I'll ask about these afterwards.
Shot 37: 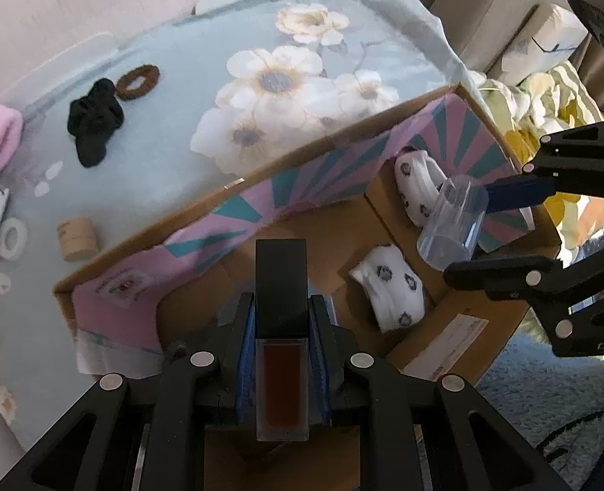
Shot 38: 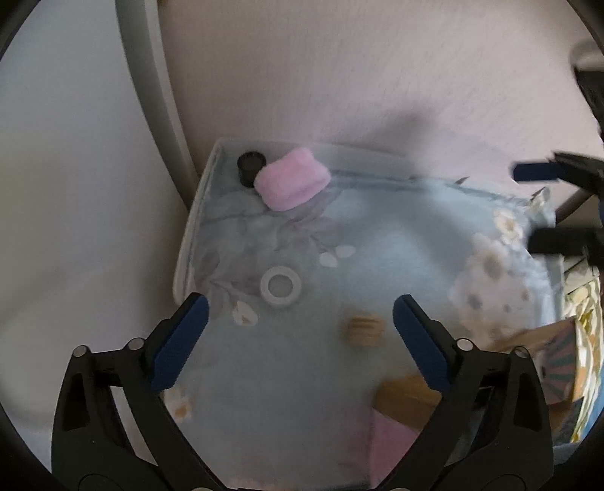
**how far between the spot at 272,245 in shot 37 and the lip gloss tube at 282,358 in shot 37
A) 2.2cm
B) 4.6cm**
B

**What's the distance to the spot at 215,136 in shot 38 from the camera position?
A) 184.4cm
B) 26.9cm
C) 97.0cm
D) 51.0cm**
B

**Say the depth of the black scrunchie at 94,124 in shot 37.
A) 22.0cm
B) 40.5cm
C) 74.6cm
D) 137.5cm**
A

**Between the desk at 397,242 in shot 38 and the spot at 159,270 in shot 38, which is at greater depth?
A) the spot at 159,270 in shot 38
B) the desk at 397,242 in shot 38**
B

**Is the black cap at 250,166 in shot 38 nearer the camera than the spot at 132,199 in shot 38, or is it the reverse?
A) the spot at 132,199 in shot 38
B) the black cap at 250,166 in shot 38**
A

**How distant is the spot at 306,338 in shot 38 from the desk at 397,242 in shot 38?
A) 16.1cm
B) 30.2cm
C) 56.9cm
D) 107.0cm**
A

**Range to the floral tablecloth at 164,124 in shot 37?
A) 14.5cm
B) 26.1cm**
B

